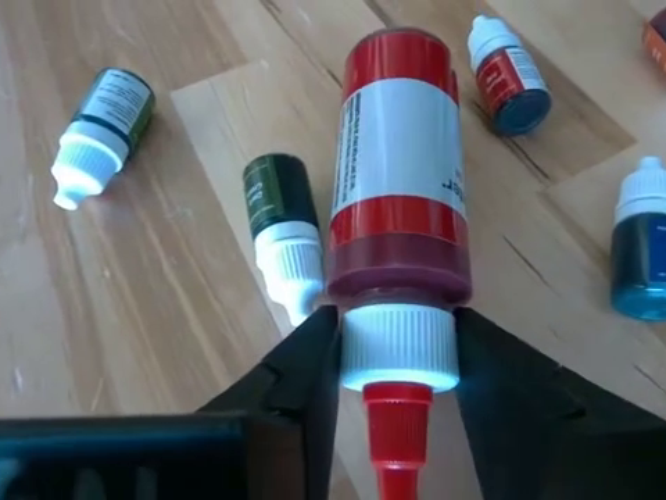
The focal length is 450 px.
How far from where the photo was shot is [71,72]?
18.1 centimetres

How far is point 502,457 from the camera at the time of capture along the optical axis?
2.99 inches

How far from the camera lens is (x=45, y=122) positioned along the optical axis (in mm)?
168

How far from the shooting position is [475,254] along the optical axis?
0.429 ft

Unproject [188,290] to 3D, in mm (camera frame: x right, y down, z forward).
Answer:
(-41, 12, 132)

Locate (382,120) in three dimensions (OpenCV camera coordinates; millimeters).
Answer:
(12, -31, 107)

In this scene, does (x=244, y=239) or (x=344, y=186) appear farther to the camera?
(x=244, y=239)

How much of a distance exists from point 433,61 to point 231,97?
0.083 m

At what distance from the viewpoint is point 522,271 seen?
12.7cm

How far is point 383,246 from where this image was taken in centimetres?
9.4

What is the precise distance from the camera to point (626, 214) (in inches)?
4.64

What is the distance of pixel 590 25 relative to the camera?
17.5 centimetres

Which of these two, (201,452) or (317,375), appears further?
(317,375)

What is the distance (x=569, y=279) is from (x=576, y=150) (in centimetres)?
4.9

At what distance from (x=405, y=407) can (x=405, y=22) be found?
0.157 metres

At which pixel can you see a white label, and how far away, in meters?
[397, 182], 0.099 meters
